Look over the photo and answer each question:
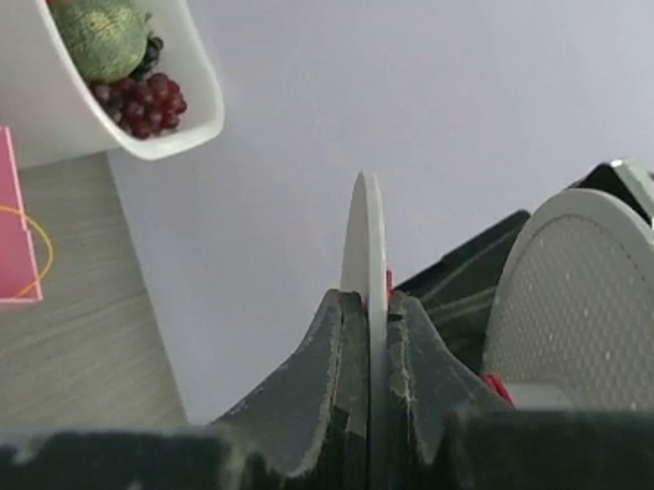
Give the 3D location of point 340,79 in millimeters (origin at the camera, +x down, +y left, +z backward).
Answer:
(-209, -18, -886)

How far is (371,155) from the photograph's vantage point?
0.886m

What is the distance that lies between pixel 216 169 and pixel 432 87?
0.978 ft

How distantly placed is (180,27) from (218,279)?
0.326m

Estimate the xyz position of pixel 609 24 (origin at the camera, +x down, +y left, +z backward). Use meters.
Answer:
(-0.265, -0.339, -0.808)

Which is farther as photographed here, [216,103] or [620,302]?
[216,103]

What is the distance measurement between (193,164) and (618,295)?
81.4cm

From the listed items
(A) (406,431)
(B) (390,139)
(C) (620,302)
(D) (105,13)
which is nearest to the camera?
(A) (406,431)

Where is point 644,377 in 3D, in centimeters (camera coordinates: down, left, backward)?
(3.0, -7.0, -15.2)

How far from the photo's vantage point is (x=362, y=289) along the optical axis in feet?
0.447

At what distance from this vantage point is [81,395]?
0.728 meters

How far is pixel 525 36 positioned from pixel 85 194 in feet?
1.817

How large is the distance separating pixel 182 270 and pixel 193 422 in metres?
0.198

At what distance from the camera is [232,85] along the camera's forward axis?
3.006 feet

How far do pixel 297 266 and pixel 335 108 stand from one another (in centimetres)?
20.8

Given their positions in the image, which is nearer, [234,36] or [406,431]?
[406,431]

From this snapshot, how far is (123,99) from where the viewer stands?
0.790m

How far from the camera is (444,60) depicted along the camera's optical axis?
0.855 m

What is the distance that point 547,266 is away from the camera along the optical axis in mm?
215

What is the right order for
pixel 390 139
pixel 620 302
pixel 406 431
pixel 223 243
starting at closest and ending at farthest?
pixel 406 431 < pixel 620 302 < pixel 390 139 < pixel 223 243

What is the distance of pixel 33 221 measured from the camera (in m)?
0.730

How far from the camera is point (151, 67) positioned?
2.875 feet

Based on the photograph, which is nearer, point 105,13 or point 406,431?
point 406,431
